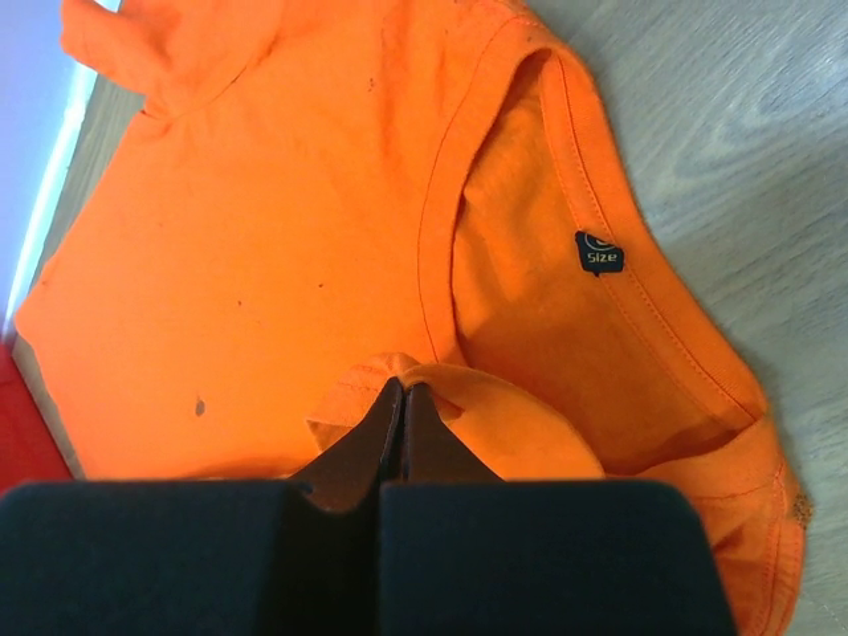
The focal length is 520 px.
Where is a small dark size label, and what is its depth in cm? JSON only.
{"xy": [602, 257], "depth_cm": 18.2}
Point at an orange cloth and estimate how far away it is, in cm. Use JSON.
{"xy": [346, 179], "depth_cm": 25.0}
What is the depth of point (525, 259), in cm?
20.8
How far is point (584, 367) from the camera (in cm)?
20.6
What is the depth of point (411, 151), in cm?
22.3
